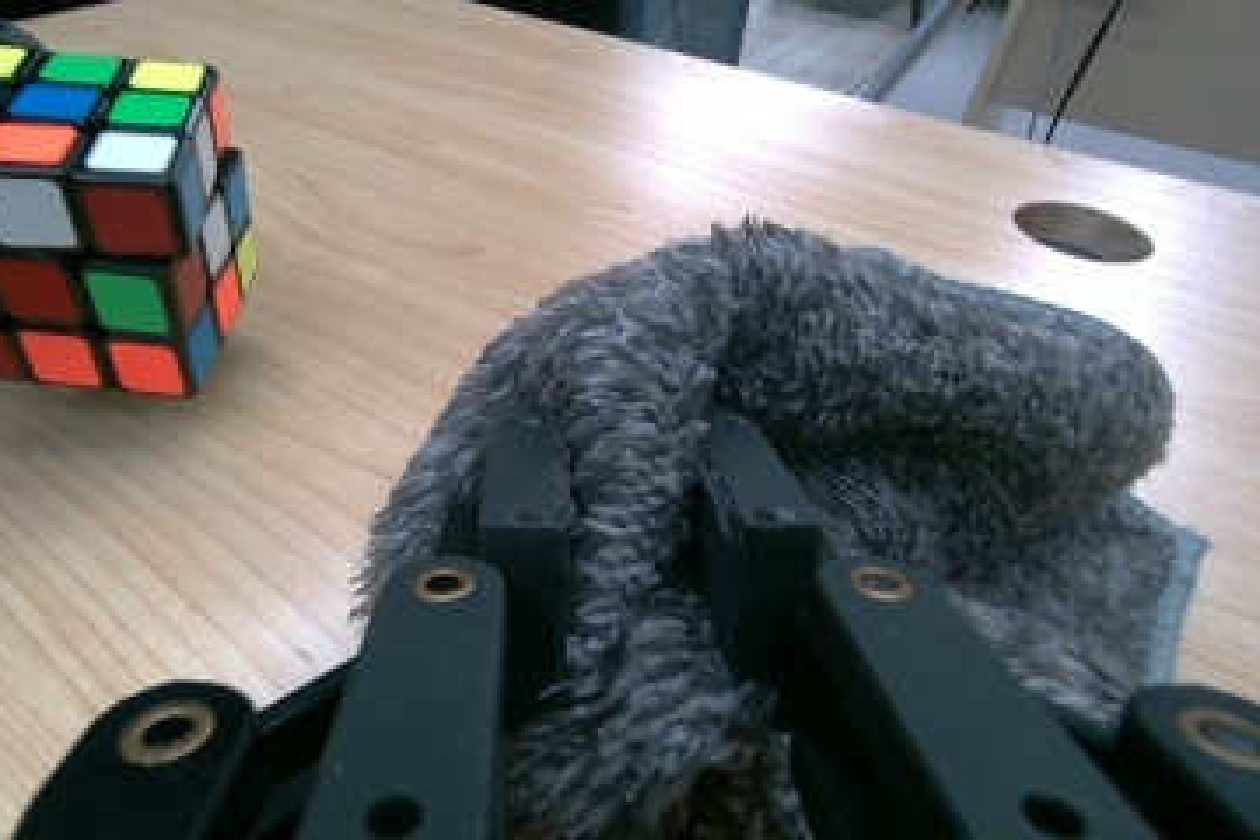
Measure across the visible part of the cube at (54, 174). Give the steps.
Actual size ≈ 7.4 cm
Endpoints: (36, 381), (65, 53)
Apparent size = √((65 − 36)² + (381 − 53)²) = 329 px
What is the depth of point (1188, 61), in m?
1.129
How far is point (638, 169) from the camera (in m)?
0.324
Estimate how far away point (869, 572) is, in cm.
7.2
